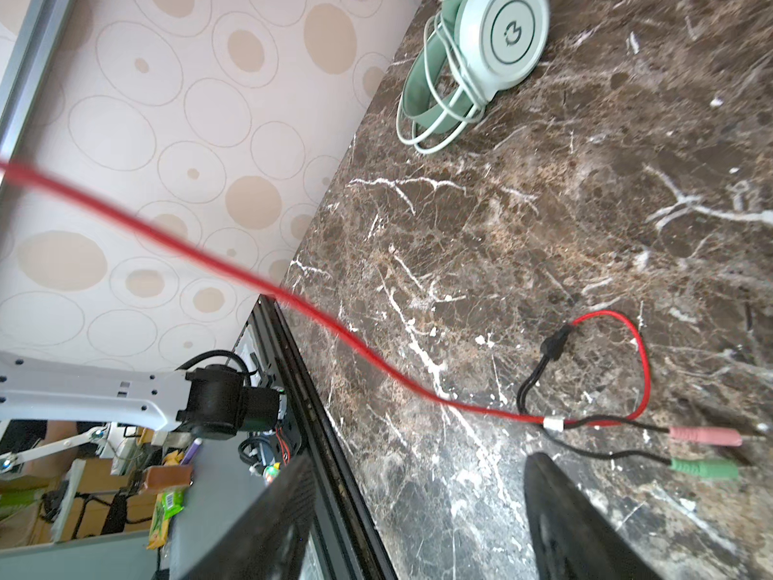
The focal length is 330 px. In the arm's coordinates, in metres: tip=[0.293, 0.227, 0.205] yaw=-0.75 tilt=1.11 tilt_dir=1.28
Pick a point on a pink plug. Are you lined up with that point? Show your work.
Pink plug: pixel (704, 436)
Spot straight below the gripper: (603, 462)
Error right in the picture ≈ 0.060 m
Error up in the picture ≈ 0.013 m
Picture right, in the arm's axes = (cos(yaw), sin(yaw)) = (cos(-0.75), sin(-0.75)) = (0.732, -0.682)
Picture up, in the arm's axes = (-sin(yaw), cos(yaw)) = (0.682, 0.732)
Move = error right × picture right + error up × picture up = 0.060 × (0.732, -0.682) + 0.013 × (0.682, 0.732) = (0.053, -0.031) m
Goal = tip + move = (0.293, 0.227) + (0.053, -0.031) = (0.346, 0.196) m
Length of the move = √(0.053² + (-0.031)²) = 0.061 m
Lined up (within 0.02 m)? 0.061 ≥ 0.02, so no
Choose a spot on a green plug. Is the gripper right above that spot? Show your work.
Green plug: pixel (704, 469)
Spot straight below the gripper: (603, 462)
Error right in the picture ≈ 0.055 m
Error up in the picture ≈ -0.003 m
Picture right, in the arm's axes = (cos(yaw), sin(yaw)) = (cos(-0.75), sin(-0.75)) = (0.732, -0.682)
Picture up, in the arm's axes = (-sin(yaw), cos(yaw)) = (0.682, 0.732)
Move = error right × picture right + error up × picture up = 0.055 × (0.732, -0.682) + (-0.003) × (0.682, 0.732) = (0.038, -0.040) m
Goal = tip + move = (0.293, 0.227) + (0.038, -0.040) = (0.331, 0.187) m
Length of the move = √(0.038² + (-0.040)²) = 0.055 m
Lined up (within 0.02 m)? 0.055 ≥ 0.02, so no
